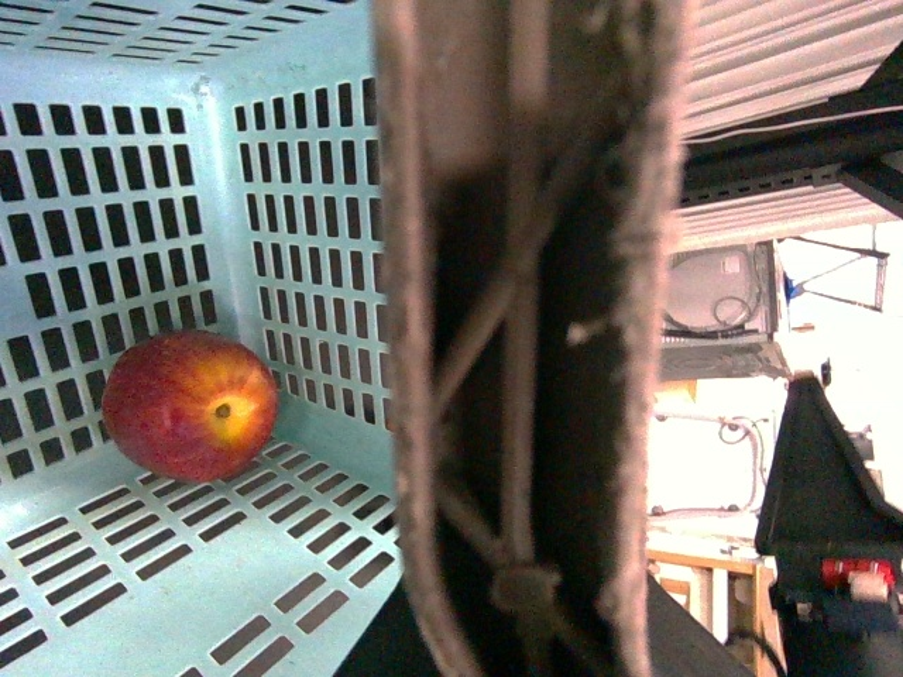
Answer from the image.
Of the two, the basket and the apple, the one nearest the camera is the apple.
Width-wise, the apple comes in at 75 mm.
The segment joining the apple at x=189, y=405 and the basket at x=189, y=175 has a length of 128 mm.
